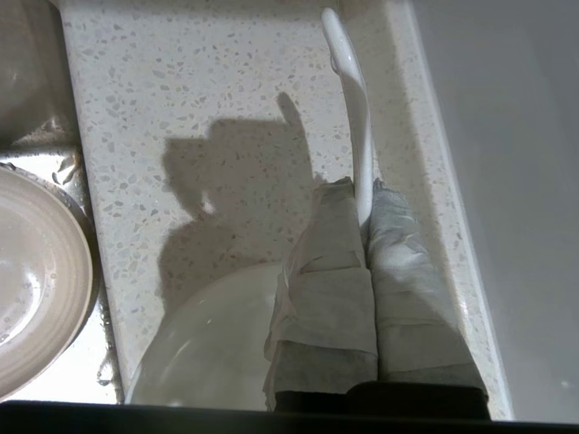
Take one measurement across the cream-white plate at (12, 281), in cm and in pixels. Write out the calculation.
Physical span ≈ 19.1 cm
Edge pixels: (12, 172), (12, 391)
Span in the image = 391 - 172 = 219 px
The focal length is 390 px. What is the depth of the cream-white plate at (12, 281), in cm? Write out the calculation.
Depth = focal length * physical span / span in the image = 390 * 19.1 / 219 = 34.0 cm
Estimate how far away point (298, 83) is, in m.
0.243
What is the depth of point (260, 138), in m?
0.224
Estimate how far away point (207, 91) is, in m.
0.218
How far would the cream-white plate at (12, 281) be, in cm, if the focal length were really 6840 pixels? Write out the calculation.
Depth = focal length * physical span / span in the image = 6840 * 19.1 / 219 = 596.5 cm
